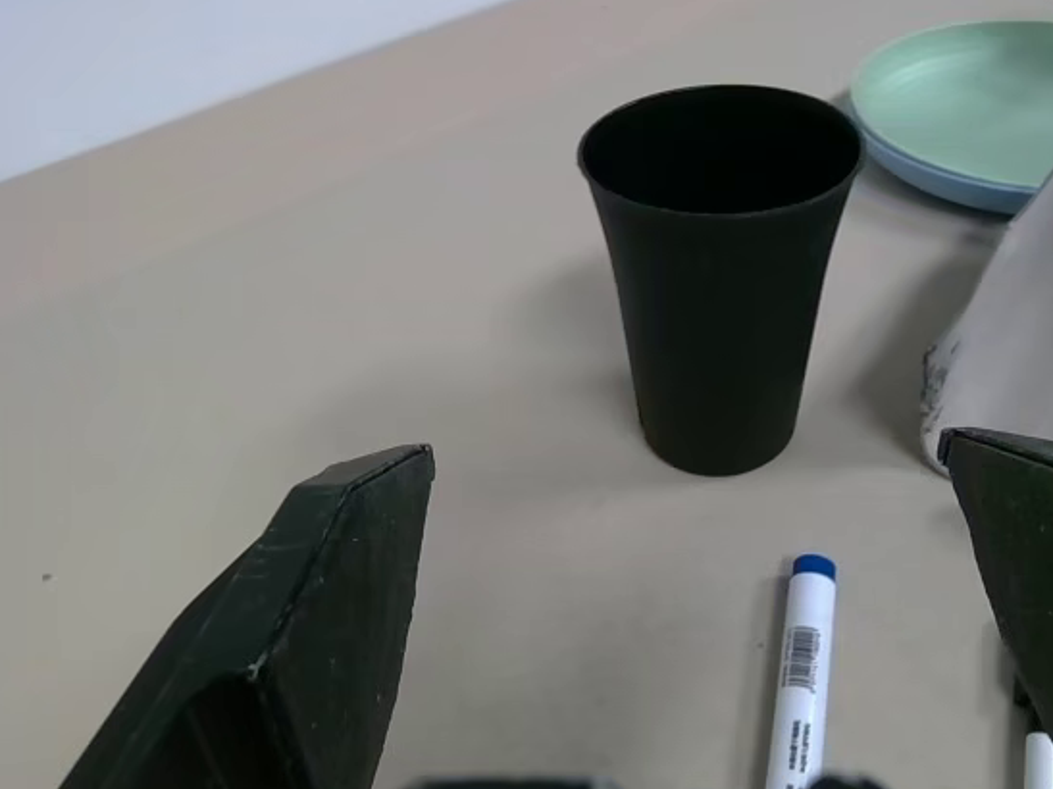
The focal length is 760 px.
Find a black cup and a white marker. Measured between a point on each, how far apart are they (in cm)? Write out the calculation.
Black cup: pixel (717, 293), depth ≈ 19.3 cm
White marker: pixel (797, 736), depth ≈ 16.7 cm
Gap in the image plane ≈ 10.2 cm
Depth gap = 19.3 - 16.7 = 2.6 cm
Total distance = √(gap in the image plane² + depth gap²) = √(10.2² + 2.6²) = 10.5 cm
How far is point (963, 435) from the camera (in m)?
0.101
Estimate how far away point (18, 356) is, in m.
0.315
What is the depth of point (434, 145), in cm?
43.9
